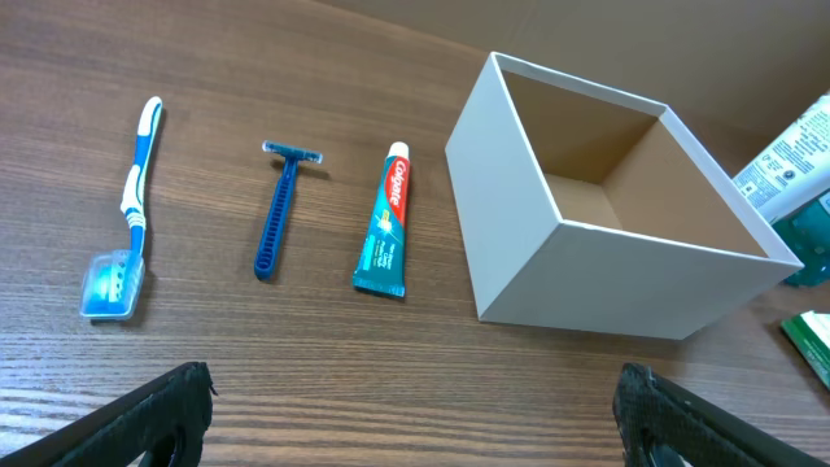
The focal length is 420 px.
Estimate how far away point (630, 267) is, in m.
0.25
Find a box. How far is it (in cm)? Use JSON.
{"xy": [620, 245], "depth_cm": 23.1}
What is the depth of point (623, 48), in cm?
62.4
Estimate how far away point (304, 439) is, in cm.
20.6
